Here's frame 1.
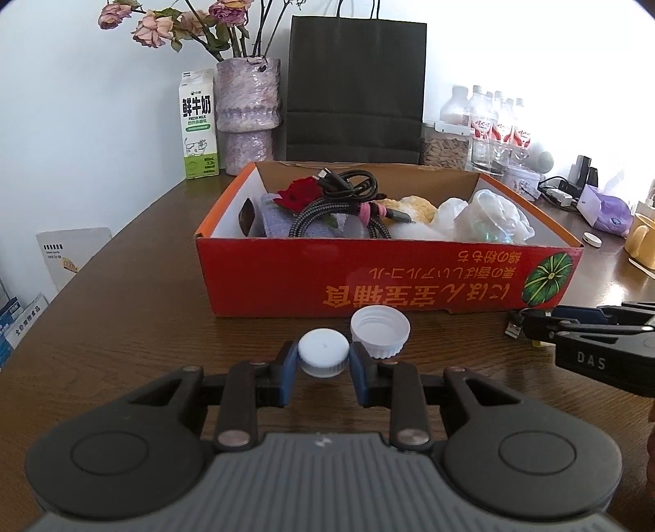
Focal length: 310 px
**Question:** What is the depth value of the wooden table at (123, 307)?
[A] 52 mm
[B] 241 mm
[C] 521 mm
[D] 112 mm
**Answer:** B

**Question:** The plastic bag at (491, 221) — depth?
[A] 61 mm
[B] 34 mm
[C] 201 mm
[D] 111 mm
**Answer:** C

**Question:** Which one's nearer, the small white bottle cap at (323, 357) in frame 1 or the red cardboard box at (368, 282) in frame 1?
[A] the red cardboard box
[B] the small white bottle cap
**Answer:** B

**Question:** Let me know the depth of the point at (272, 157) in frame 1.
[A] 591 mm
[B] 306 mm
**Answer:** A

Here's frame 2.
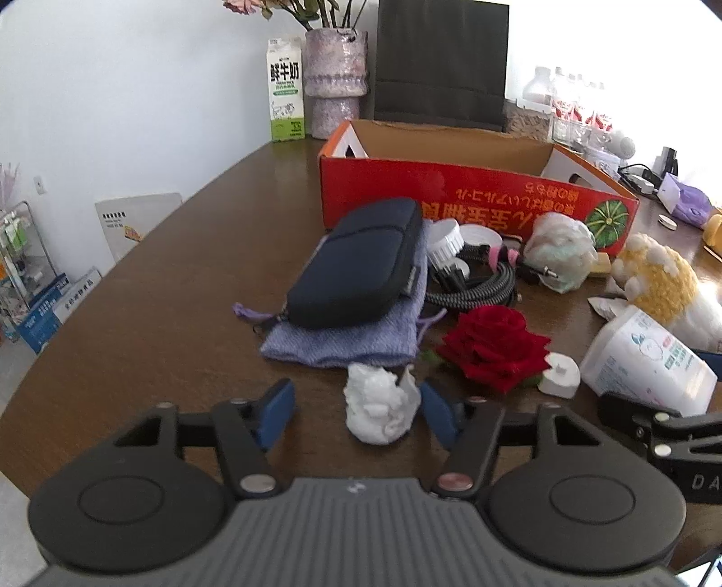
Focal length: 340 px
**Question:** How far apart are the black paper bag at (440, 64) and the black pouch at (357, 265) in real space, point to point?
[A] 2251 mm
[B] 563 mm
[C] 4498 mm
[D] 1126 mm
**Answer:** B

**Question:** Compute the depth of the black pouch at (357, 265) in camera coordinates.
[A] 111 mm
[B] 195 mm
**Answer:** B

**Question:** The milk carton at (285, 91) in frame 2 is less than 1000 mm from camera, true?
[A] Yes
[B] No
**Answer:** A

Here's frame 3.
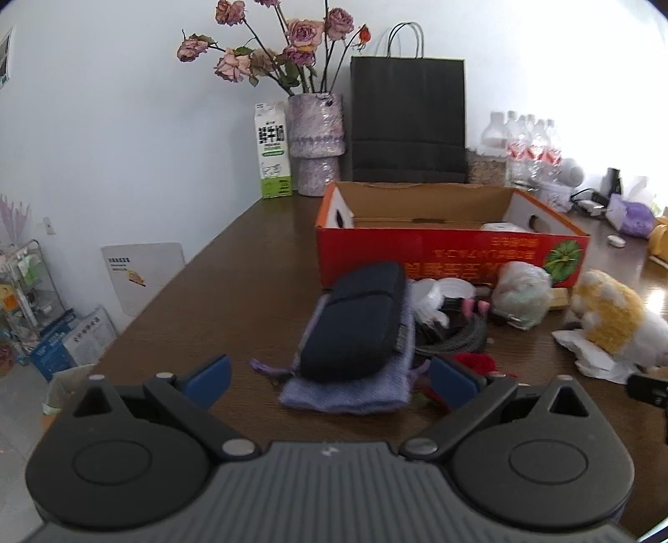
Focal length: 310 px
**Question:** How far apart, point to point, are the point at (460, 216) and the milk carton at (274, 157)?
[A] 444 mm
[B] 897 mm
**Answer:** A

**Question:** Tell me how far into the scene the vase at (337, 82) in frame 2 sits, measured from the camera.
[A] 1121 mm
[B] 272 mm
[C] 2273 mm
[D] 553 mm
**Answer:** D

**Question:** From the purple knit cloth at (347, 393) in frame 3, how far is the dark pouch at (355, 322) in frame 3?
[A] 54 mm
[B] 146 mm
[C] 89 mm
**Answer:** A

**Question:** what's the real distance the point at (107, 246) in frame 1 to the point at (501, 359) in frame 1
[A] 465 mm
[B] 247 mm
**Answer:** A

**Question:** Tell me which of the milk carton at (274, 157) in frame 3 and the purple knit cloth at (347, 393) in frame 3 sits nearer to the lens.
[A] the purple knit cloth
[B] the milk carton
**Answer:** A

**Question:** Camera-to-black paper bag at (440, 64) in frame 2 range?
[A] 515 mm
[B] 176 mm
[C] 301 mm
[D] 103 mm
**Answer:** A

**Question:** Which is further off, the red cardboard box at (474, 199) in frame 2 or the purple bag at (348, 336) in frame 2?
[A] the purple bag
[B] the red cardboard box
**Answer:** B

